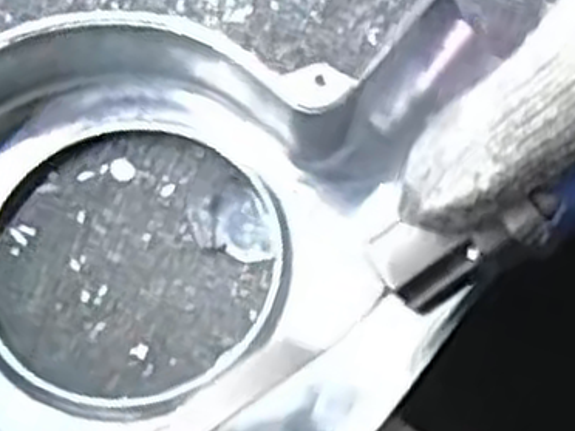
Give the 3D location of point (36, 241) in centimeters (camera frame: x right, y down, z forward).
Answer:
(-7.1, 0.7, 33.0)

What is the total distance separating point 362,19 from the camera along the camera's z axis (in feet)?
1.173

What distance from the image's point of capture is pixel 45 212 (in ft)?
1.095

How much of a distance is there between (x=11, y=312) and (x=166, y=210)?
0.051 m

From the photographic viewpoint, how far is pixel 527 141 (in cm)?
24.5

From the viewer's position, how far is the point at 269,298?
320 mm

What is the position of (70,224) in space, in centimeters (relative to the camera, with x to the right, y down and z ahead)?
(-6.1, 0.3, 33.2)

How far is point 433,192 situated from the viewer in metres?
0.255

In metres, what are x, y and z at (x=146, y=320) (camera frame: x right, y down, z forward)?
(-0.038, 0.029, 0.320)

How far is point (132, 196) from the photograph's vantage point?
0.335m

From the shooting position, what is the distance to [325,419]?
304 millimetres

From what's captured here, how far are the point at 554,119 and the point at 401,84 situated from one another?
92mm

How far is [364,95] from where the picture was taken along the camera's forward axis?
1.077 feet

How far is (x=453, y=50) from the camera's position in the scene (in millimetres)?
335

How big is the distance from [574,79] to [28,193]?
0.548ft
